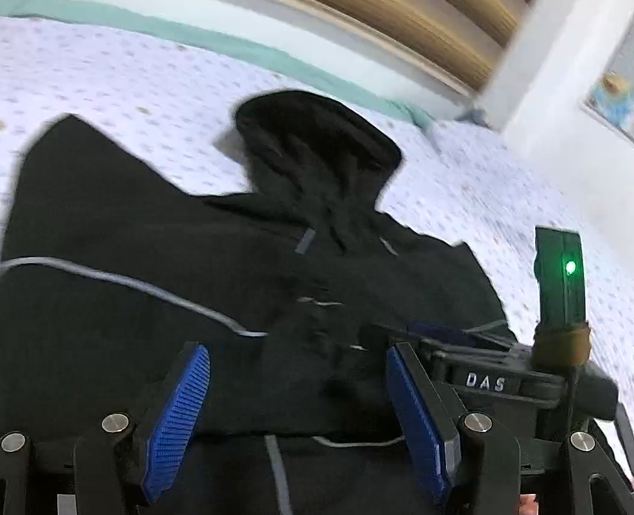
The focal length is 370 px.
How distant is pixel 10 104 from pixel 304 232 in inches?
16.18

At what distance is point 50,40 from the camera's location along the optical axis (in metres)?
0.44

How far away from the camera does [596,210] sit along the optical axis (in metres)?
0.91

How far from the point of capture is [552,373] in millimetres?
176

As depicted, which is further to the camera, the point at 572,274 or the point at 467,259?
the point at 467,259

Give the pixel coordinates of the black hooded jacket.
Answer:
(200,296)

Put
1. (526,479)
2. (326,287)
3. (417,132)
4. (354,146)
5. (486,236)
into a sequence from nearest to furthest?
(526,479)
(326,287)
(354,146)
(486,236)
(417,132)

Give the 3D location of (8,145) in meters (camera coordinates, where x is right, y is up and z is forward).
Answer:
(-0.333, 0.121, 0.288)

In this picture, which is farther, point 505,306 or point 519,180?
point 519,180

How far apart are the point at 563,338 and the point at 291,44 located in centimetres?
90.1

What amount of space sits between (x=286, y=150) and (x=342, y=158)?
85 millimetres

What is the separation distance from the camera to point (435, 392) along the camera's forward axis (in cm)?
9.1

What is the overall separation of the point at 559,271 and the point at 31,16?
2.909ft

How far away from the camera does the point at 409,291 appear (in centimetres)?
40.9

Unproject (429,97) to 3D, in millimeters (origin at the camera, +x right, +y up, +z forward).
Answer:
(354, 495, 1049)

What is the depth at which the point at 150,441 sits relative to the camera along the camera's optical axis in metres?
0.07

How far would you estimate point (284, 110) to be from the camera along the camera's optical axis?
49.5 cm

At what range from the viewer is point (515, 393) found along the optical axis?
0.18 metres
